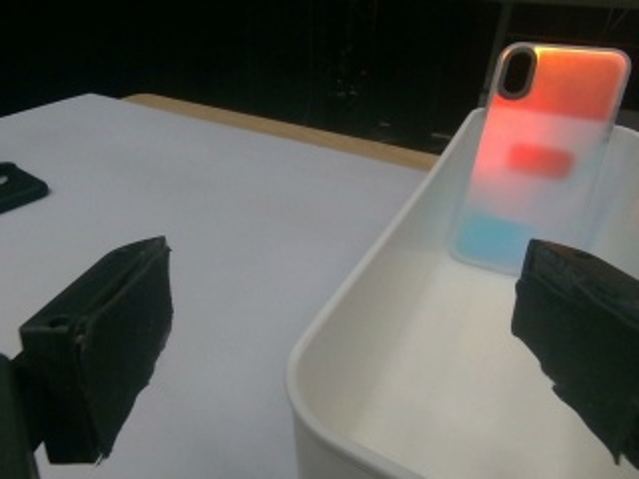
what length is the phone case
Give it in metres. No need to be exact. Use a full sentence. At full length, the phone case measures close to 0.14 metres.
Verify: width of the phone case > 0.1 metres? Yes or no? no
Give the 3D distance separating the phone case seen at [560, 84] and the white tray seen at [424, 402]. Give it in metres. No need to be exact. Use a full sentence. The phone case seen at [560, 84] and the white tray seen at [424, 402] are 0.21 metres apart.
